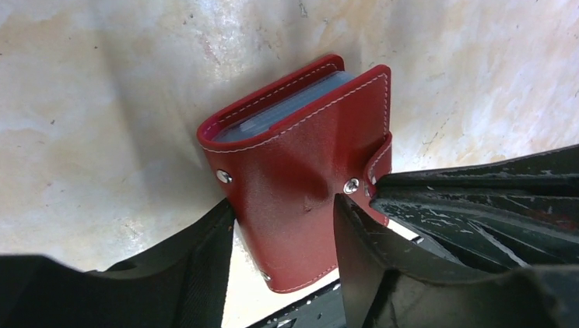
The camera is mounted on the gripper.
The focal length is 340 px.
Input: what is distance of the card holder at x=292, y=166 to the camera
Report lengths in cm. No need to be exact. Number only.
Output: 13
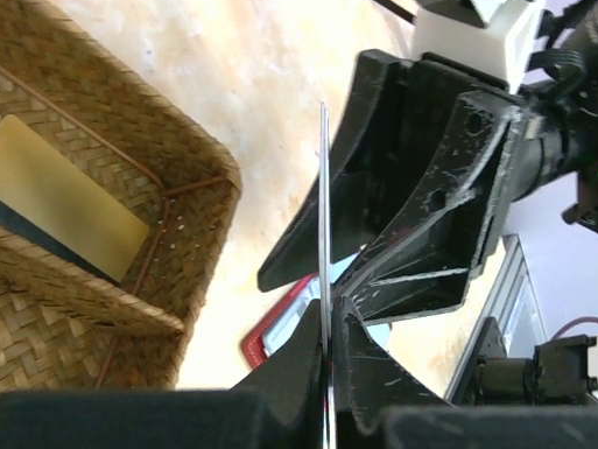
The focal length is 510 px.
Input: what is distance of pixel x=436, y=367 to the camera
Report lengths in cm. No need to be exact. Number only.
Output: 53
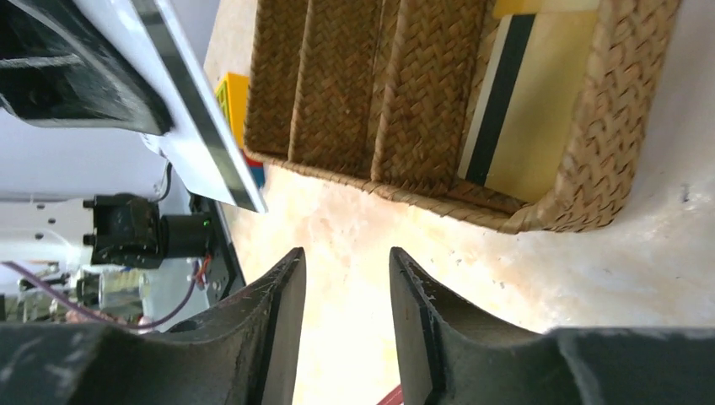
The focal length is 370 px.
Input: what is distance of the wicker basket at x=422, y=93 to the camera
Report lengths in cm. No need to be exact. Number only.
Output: 18
